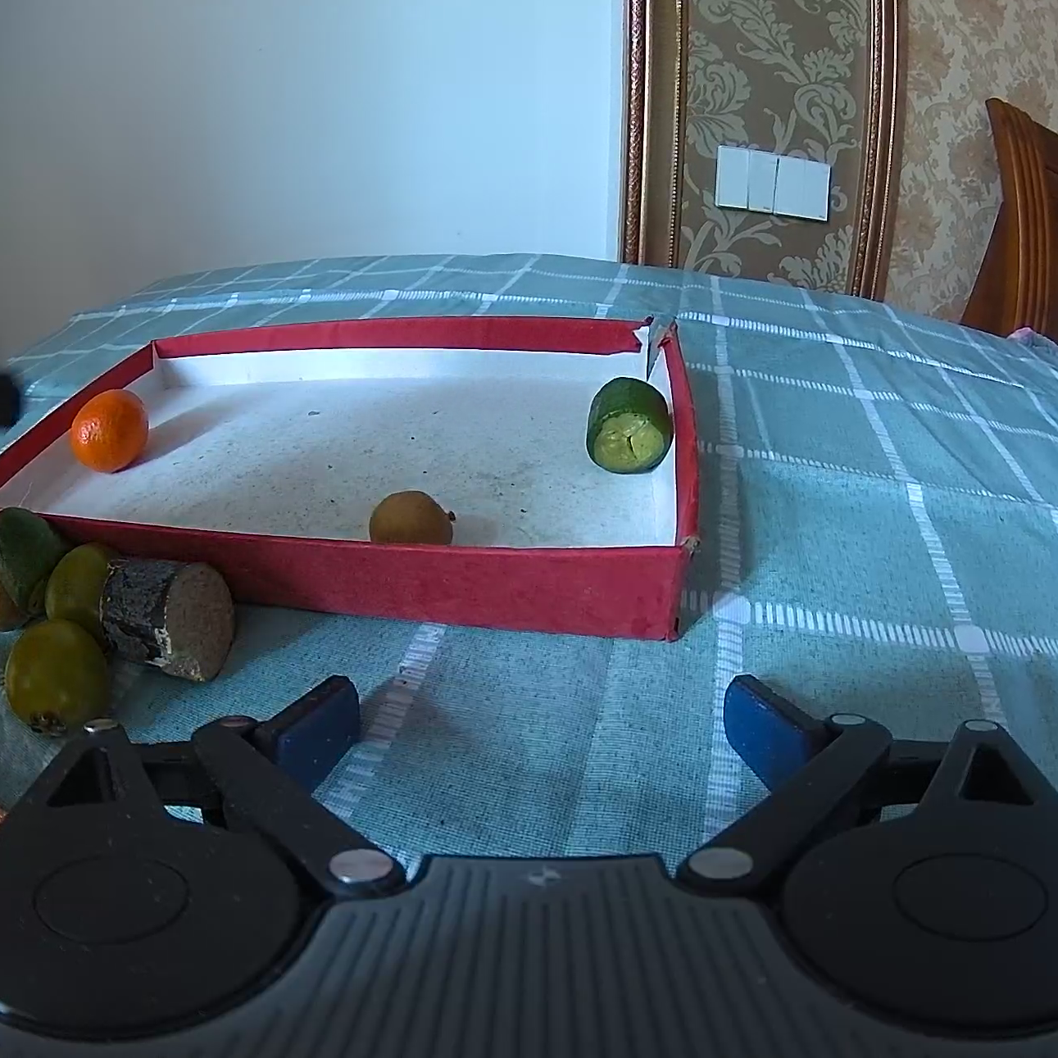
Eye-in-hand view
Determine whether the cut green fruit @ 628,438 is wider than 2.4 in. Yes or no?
no
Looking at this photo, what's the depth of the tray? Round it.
11 in
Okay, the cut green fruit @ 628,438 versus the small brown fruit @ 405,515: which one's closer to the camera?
the small brown fruit
